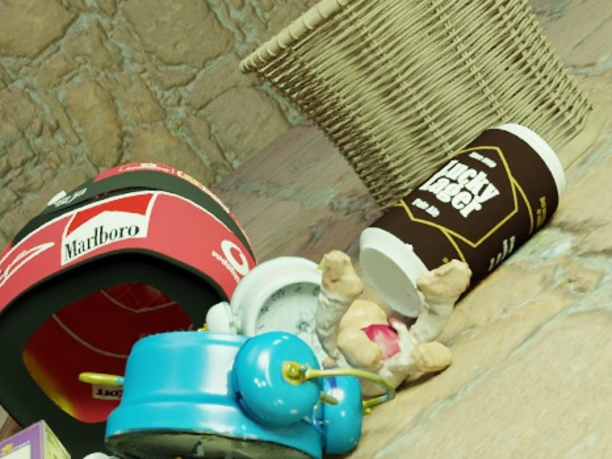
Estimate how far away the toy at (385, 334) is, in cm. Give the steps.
Edges: (321, 281), (470, 281)
Real size ≈ 8.7 cm
Apparent size = 470 - 321 = 149 px
Focal length ≈ 1210 px
Depth = focal length * real size / apparent size = 1210 * 8.7 / 149 = 70.7 cm
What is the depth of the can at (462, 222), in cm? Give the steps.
Edges: (375, 292), (551, 148)
Real size ≈ 14.5 cm
Apparent size = sqrt((551 - 375)^2 + (292 - 148)^2) = 227 px
Depth = focal length * real size / apparent size = 1210 * 14.5 / 227 = 77.3 cm
